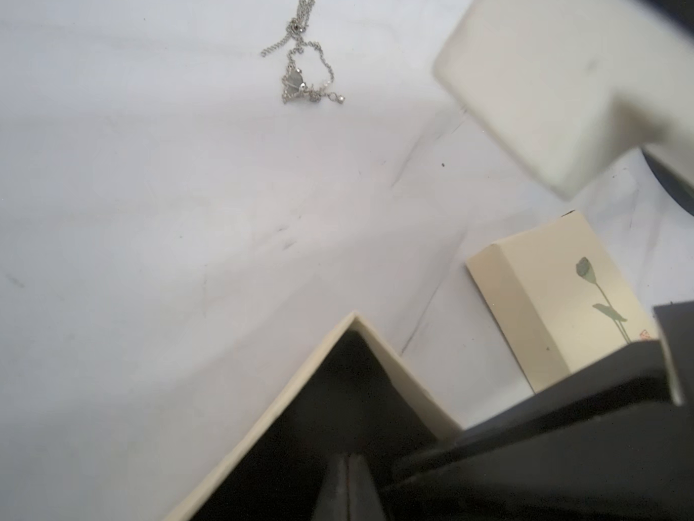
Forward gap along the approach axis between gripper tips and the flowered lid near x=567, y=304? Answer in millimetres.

81 millimetres

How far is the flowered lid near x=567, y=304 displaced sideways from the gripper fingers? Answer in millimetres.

106 millimetres to the right

